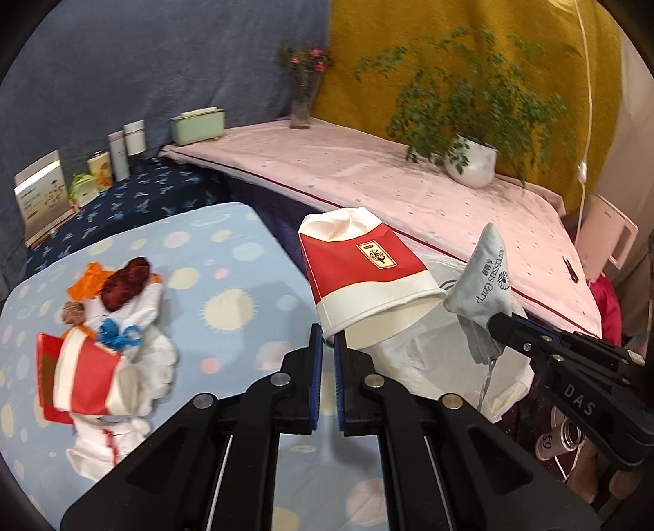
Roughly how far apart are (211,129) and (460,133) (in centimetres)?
84.0

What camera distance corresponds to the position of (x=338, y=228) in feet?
0.543

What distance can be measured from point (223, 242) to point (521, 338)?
391mm

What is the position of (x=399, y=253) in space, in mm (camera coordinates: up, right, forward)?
(7, 47, 159)

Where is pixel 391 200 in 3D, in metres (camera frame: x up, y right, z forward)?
(0.120, 0.119, 0.448)

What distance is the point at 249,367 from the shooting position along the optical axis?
0.736 feet

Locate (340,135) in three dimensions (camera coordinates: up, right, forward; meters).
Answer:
(0.528, 0.050, 0.928)

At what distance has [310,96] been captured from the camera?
957 millimetres

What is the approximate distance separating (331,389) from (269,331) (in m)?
0.090

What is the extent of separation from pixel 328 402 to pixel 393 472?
18.1 centimetres

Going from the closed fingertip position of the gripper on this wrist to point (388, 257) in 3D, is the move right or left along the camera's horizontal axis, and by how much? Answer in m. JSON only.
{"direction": "right", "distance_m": 0.039}

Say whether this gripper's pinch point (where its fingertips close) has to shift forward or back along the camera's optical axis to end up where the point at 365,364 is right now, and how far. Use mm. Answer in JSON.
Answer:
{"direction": "back", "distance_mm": 43}

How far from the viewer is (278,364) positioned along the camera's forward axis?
9.11 inches

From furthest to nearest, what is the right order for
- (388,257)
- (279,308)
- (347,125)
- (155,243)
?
(347,125) > (155,243) > (279,308) > (388,257)

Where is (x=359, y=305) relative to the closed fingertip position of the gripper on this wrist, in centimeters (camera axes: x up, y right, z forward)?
(1.6, 1.5, -1.5)

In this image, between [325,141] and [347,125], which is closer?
[325,141]

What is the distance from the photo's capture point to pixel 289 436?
6.95 inches

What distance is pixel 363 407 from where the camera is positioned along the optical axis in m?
0.069

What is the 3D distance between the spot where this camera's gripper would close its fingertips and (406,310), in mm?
60

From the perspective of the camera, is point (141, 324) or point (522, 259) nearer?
point (141, 324)

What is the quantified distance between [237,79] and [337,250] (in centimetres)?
110.5

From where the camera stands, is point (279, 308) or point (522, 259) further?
point (522, 259)

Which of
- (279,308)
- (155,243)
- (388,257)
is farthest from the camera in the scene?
(155,243)

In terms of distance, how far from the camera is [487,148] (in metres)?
0.538

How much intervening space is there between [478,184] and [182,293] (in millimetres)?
753

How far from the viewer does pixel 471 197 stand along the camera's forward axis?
0.563m

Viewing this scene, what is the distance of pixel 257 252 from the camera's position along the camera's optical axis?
0.361 metres
